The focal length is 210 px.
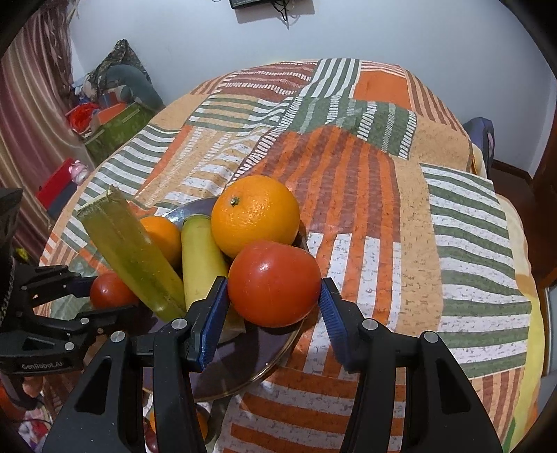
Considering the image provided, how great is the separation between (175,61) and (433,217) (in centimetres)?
155.4

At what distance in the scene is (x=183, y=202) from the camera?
236 millimetres

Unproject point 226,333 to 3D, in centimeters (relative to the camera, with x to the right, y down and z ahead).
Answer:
(-2.9, 6.5, 12.5)

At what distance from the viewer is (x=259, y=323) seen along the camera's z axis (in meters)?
0.107

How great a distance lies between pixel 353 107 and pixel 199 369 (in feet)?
1.216

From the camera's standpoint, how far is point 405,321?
115mm

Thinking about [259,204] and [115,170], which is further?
[115,170]

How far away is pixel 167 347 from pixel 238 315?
0.071 meters

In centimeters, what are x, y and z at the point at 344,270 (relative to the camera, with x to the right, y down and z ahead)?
(5.2, 2.9, 14.8)

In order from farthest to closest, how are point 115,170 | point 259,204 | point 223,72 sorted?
1. point 223,72
2. point 115,170
3. point 259,204

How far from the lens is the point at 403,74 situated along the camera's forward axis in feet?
1.146

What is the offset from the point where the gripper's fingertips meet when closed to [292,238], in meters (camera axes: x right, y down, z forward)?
(0.013, -0.031, 0.021)

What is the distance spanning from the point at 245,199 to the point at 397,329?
13.6 cm

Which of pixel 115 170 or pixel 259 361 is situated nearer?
pixel 259 361

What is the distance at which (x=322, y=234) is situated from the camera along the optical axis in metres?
0.171

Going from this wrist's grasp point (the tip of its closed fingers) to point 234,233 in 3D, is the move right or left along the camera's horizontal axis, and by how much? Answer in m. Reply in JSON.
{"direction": "left", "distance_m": 0.026}

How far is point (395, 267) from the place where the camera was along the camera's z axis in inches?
5.48

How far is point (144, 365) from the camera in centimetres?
6.1

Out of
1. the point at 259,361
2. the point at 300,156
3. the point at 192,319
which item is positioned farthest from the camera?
the point at 300,156

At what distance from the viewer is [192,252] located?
152 mm

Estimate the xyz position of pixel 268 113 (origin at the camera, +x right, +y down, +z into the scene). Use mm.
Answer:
(-7, -212, 348)

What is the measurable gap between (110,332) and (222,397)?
0.091 m

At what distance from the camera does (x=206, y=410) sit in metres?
0.102

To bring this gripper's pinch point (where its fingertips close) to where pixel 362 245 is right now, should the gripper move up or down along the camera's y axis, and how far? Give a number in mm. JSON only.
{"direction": "up", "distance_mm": 26}

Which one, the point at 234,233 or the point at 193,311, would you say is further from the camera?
the point at 234,233

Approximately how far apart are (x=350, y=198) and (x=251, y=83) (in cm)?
36.9

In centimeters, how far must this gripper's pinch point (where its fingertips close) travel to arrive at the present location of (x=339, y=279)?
4.9
